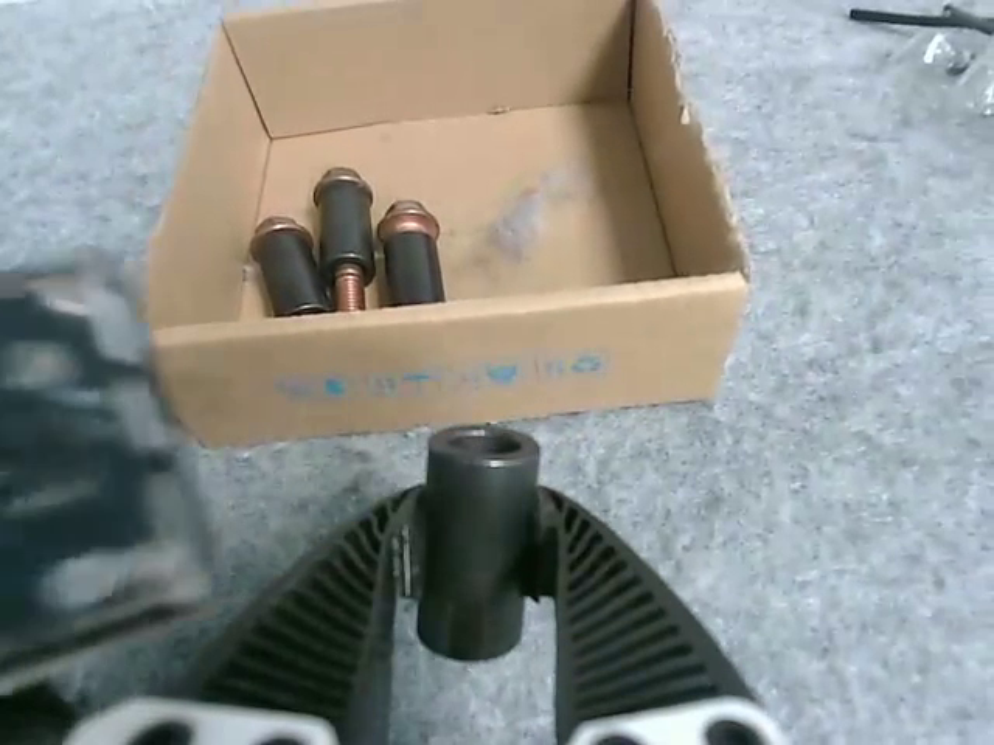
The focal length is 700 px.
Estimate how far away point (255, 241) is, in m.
0.23
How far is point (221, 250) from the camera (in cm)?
22.8
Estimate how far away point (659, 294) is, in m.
0.16
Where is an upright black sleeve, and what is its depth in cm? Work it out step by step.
Position in the image: (479, 536)
Edges: (470, 660), (477, 426)
Span in pixels = sqrt((477 - 470)^2 + (660 - 426)^2) = 234 px
True span ≈ 4.1 cm
Distance from the camera = focal length * true span / span in pixels = 700 * 4.1 / 234 = 12.3 cm
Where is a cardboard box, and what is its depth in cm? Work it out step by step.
Position in the image: (451, 374)
Edges: (153, 233), (721, 183)
Span in pixels = sqrt((721 - 153)^2 + (233 - 183)^2) = 570 px
True span ≈ 15.4 cm
Distance from the camera = focal length * true span / span in pixels = 700 * 15.4 / 570 = 18.9 cm
